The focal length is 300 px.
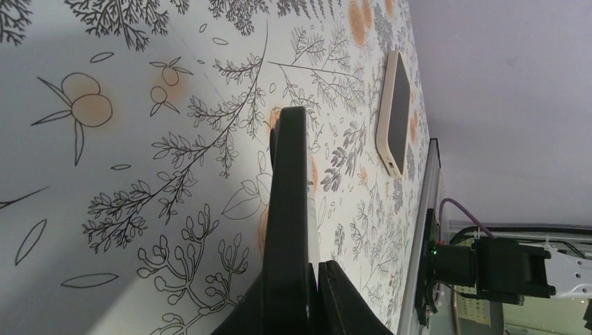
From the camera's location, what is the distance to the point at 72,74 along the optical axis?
3.19 inches

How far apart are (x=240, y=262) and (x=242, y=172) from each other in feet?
0.131

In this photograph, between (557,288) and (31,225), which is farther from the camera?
(557,288)

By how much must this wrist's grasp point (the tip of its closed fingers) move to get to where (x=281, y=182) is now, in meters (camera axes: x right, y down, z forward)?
(-0.006, -0.030, -0.018)

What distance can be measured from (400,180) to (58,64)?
37.9 centimetres

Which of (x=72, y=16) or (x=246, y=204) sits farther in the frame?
(x=246, y=204)

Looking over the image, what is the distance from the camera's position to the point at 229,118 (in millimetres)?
132

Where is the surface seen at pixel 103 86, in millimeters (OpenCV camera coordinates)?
(-57, -24, 88)

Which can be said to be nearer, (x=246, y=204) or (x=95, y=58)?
(x=95, y=58)

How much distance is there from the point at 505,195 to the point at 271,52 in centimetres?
77.4

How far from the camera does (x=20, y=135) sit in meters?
0.071

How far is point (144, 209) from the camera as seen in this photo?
9.7cm

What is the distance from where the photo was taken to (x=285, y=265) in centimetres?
6.4

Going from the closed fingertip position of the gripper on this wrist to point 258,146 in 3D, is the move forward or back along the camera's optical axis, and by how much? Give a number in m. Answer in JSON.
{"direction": "forward", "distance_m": 0.054}

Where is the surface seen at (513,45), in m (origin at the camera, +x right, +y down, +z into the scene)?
(0.387, -0.216, 0.535)

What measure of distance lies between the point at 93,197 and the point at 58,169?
0.038 ft

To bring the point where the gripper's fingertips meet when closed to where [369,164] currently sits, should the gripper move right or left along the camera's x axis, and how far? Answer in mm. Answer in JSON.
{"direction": "right", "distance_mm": 68}

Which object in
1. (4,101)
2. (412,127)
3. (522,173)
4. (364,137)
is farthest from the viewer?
(522,173)

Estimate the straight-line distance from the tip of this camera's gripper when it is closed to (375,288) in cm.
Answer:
22.6

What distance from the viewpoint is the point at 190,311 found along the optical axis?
11.0 centimetres

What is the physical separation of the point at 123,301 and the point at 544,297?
50.4cm

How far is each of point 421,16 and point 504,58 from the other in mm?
171

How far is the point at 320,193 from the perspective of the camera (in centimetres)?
20.2

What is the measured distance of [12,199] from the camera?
0.070 meters

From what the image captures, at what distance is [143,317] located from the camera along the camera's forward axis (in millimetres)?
94

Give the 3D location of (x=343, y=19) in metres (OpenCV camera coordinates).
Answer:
(0.039, -0.123, 0.252)

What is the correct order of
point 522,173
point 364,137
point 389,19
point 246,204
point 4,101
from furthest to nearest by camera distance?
point 522,173
point 389,19
point 364,137
point 246,204
point 4,101
